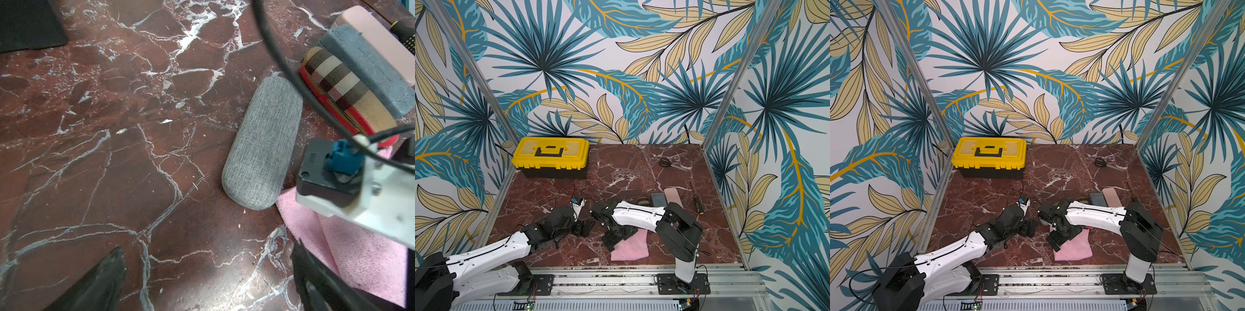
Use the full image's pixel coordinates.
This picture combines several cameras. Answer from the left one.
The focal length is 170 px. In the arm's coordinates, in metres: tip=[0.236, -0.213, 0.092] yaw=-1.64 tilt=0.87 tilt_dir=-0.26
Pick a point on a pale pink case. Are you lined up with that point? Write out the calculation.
Pale pink case: at (380, 43)
Where the gripper would land if it went straight down: (190, 242)
Error right in the picture ≈ 0.306 m
Error up in the picture ≈ 0.281 m
Picture right, in the arm's axes = (cos(yaw), sin(yaw)) = (cos(-1.64), sin(-1.64)) = (-0.069, -0.998)
Picture up, in the arm's axes = (-sin(yaw), cos(yaw)) = (0.998, -0.069)
Move = error right × picture right + error up × picture up = 0.306 × (-0.069, -0.998) + 0.281 × (0.998, -0.069) = (0.259, -0.325) m
New position = tip + move = (0.236, -0.213) + (0.259, -0.325) = (0.495, -0.538) m
Distance to move = √(0.259² + (-0.325)²) = 0.416 m
Lined up (within 0.02 m)? 0.416 ≥ 0.02, so no
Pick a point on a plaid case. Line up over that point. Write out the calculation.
Plaid case: at (342, 91)
Where the gripper would land if it went straight down: (190, 242)
Error right in the picture ≈ 0.192 m
Error up in the picture ≈ 0.169 m
Picture right, in the arm's axes = (cos(yaw), sin(yaw)) = (cos(-1.64), sin(-1.64)) = (-0.069, -0.998)
Picture up, in the arm's axes = (-sin(yaw), cos(yaw)) = (0.998, -0.069)
Move = error right × picture right + error up × picture up = 0.192 × (-0.069, -0.998) + 0.169 × (0.998, -0.069) = (0.155, -0.203) m
New position = tip + move = (0.236, -0.213) + (0.155, -0.203) = (0.391, -0.416) m
Distance to move = √(0.155² + (-0.203)²) = 0.255 m
Lined up before moving (within 0.02 m)? 0.255 ≥ 0.02, so no
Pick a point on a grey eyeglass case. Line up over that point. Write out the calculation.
Grey eyeglass case: at (261, 142)
Where the gripper would land if it went straight down: (190, 242)
Error right in the picture ≈ 0.068 m
Error up in the picture ≈ 0.090 m
Picture right, in the arm's axes = (cos(yaw), sin(yaw)) = (cos(-1.64), sin(-1.64)) = (-0.069, -0.998)
Picture up, in the arm's axes = (-sin(yaw), cos(yaw)) = (0.998, -0.069)
Move = error right × picture right + error up × picture up = 0.068 × (-0.069, -0.998) + 0.090 × (0.998, -0.069) = (0.085, -0.074) m
New position = tip + move = (0.236, -0.213) + (0.085, -0.074) = (0.321, -0.287) m
Distance to move = √(0.085² + (-0.074)²) = 0.113 m
Lined up before moving (within 0.02 m)? 0.113 ≥ 0.02, so no
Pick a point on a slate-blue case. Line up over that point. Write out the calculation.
Slate-blue case: at (369, 70)
Where the gripper would land if it went straight down: (190, 242)
Error right in the picture ≈ 0.255 m
Error up in the picture ≈ 0.214 m
Picture right, in the arm's axes = (cos(yaw), sin(yaw)) = (cos(-1.64), sin(-1.64)) = (-0.069, -0.998)
Picture up, in the arm's axes = (-sin(yaw), cos(yaw)) = (0.998, -0.069)
Move = error right × picture right + error up × picture up = 0.255 × (-0.069, -0.998) + 0.214 × (0.998, -0.069) = (0.196, -0.269) m
New position = tip + move = (0.236, -0.213) + (0.196, -0.269) = (0.432, -0.482) m
Distance to move = √(0.196² + (-0.269)²) = 0.333 m
Lined up before moving (within 0.02 m)? 0.333 ≥ 0.02, so no
